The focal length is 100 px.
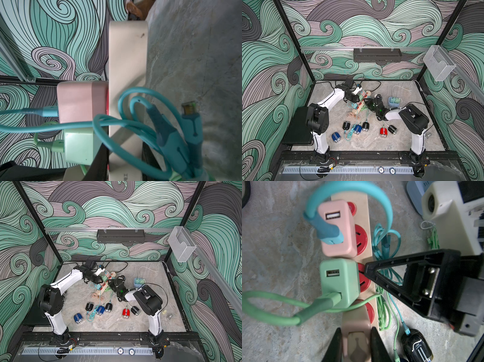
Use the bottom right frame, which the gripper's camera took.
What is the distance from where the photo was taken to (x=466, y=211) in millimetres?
113

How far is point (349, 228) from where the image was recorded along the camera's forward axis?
0.088 metres

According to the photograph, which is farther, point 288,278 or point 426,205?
point 288,278

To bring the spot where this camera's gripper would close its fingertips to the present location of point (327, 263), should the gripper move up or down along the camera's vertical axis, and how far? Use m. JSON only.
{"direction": "up", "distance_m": 0.059}

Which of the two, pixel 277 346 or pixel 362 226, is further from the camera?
pixel 277 346

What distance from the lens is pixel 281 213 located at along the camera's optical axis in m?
0.187

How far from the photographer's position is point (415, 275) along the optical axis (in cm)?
12.9

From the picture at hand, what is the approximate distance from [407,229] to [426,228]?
56 mm

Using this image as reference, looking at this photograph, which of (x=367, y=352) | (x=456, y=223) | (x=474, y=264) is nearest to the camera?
(x=367, y=352)

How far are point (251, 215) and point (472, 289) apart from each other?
1.065ft

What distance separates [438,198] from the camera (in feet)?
0.379

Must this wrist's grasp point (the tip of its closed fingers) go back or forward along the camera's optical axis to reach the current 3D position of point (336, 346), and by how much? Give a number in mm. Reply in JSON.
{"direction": "back", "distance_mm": 28}

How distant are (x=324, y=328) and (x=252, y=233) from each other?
0.695 feet

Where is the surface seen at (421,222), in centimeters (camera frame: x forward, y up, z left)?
(28.0, 12.1, -15.2)

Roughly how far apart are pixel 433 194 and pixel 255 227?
0.279m

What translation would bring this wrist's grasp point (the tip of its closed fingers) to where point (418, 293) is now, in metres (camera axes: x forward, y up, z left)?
(0.023, 0.029, -0.068)

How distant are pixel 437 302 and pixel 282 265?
0.243 meters

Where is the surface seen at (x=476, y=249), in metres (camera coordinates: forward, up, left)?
(0.111, 0.021, -0.115)

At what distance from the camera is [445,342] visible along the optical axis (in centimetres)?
27.9

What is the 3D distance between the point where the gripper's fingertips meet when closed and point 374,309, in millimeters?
51

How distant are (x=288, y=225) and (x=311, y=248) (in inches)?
2.29

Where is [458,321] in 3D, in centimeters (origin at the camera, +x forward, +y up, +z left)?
(9.6, -4.3, -8.5)

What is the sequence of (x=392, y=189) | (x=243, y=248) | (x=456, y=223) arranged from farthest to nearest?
(x=392, y=189), (x=243, y=248), (x=456, y=223)

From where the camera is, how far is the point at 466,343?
0.298 meters

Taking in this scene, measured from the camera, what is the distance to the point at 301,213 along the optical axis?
0.197 meters

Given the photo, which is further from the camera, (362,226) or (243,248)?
(243,248)

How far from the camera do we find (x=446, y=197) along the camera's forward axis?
0.115 m
